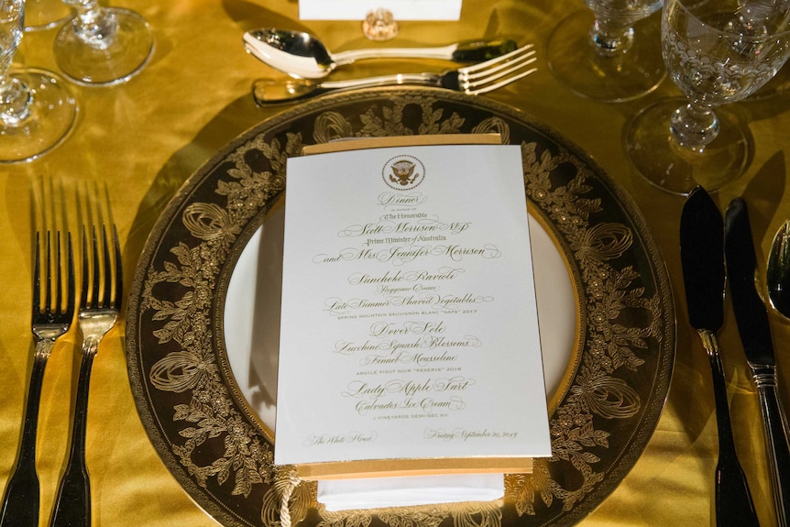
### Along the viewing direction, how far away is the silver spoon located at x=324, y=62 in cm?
66.2 centimeters.

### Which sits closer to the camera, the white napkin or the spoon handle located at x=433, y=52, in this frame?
The white napkin.

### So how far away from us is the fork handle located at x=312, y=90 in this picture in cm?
66.0 centimeters.

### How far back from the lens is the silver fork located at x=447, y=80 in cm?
65.6 centimeters.

